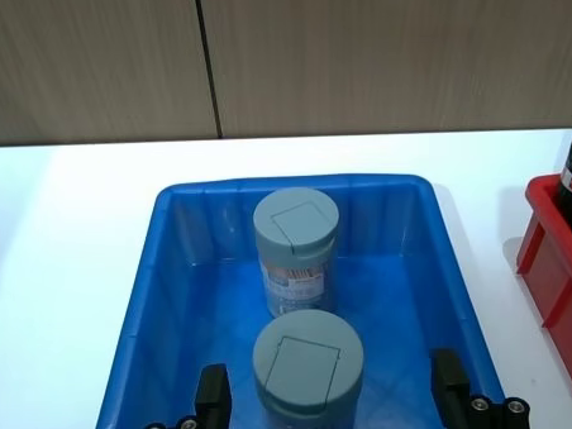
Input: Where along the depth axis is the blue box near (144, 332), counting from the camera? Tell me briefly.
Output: It's about 260mm away.
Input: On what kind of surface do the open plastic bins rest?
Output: A plain white surface.
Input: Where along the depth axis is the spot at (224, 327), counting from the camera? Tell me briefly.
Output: Maybe 333mm.
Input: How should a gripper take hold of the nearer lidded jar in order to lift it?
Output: Grip its sides, then lift vertically.
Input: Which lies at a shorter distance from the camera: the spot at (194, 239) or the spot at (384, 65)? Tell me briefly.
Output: That's the spot at (194, 239).
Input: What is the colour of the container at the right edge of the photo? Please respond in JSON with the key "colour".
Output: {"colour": "red"}
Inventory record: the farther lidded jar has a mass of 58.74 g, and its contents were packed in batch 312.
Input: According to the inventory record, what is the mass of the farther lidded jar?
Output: 58.74 g
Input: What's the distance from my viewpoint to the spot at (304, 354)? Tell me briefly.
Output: I'd estimate 218mm.
